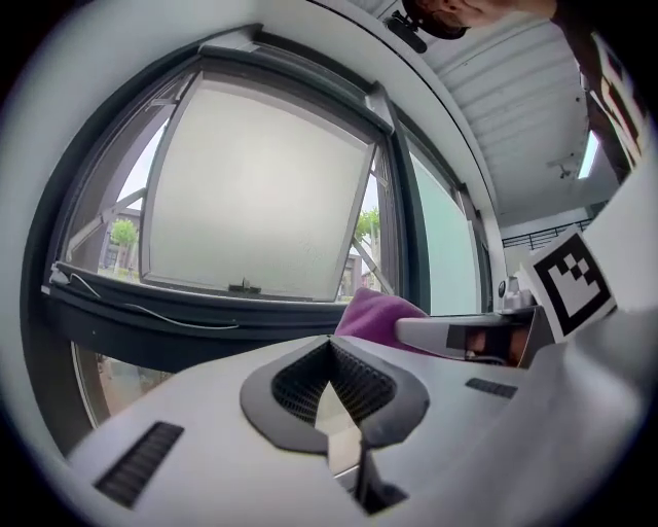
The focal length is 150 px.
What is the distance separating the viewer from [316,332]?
241 mm

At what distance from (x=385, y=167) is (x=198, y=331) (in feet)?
2.29

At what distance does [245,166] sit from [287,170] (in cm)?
14.5

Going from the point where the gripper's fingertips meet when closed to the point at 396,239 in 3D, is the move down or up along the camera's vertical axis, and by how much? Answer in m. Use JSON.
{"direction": "up", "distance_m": 0.121}

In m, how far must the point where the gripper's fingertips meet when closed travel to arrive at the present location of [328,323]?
0.16

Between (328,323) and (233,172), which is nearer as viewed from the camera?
(328,323)

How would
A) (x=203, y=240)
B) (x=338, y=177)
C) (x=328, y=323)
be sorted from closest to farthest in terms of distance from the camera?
(x=328, y=323)
(x=203, y=240)
(x=338, y=177)

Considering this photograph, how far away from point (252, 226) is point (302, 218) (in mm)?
180

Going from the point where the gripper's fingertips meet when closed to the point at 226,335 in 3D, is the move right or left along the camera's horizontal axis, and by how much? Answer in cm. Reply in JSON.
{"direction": "left", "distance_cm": 14.5}

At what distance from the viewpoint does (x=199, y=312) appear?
16.6cm

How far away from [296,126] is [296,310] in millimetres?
633

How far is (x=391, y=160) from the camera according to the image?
499 millimetres

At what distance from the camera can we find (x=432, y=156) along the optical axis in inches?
46.19

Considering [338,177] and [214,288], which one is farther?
[338,177]

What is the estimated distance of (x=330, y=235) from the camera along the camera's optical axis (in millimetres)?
615

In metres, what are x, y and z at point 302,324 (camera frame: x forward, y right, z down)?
(0.234, -0.042, 0.100)

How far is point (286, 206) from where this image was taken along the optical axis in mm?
520

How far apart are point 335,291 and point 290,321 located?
0.44m

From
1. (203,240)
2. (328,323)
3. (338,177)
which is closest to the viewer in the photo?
(328,323)

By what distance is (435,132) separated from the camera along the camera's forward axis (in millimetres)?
1012

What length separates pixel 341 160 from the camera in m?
0.58

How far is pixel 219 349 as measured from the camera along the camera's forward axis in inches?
7.03

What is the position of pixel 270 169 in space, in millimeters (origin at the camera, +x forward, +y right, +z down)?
(470, -200, -318)

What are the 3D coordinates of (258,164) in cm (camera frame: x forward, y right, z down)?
(44.9, -23.8, -33.0)

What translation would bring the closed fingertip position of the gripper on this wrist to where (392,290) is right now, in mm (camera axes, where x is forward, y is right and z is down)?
(318, 175, 31)

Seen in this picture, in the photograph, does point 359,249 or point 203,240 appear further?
point 359,249

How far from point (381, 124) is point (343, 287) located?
2.368 ft
